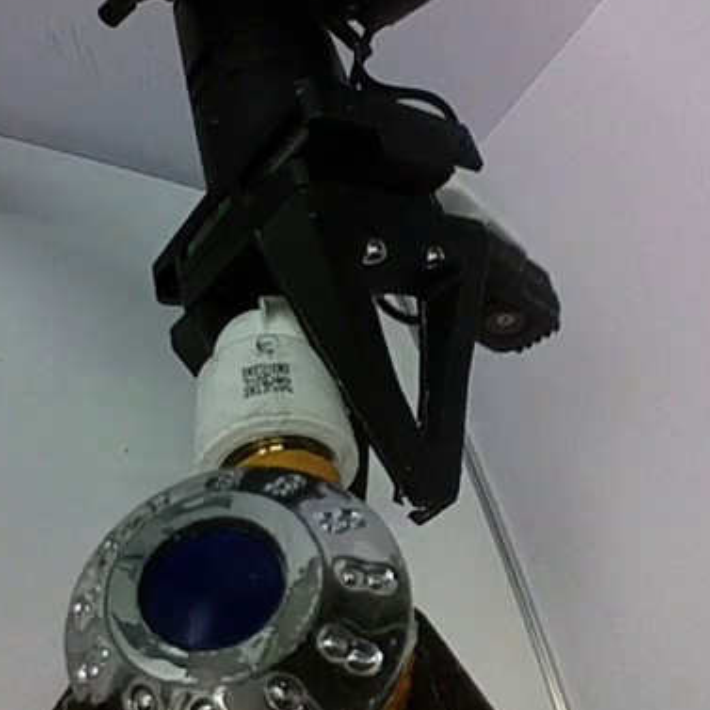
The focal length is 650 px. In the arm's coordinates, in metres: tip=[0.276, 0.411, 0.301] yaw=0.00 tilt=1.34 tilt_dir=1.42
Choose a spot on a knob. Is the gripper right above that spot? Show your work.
Knob: at (238, 590)
Where the gripper would land: (279, 641)
Offset right in the picture ≈ -0.017 m
Offset up in the picture ≈ -0.001 m
Picture right, in the arm's axes = (cos(yaw), sin(yaw)) = (cos(0.00), sin(0.00)) = (1.000, 0.000)
Picture up, in the arm's axes = (-sin(yaw), cos(yaw)) = (0.000, 1.000)
Move = offset right × picture right + offset up × picture up = -0.017 × (1.000, 0.000) + (-0.001) × (0.000, 1.000) = (-0.017, -0.001) m
Target = tip + move = (0.276, 0.411) + (-0.017, -0.001) = (0.259, 0.410) m
Distance to move = √((-0.017)² + (-0.001)²) = 0.017 m
Lined up (within 0.02 m)? 0.017 < 0.02, so yes
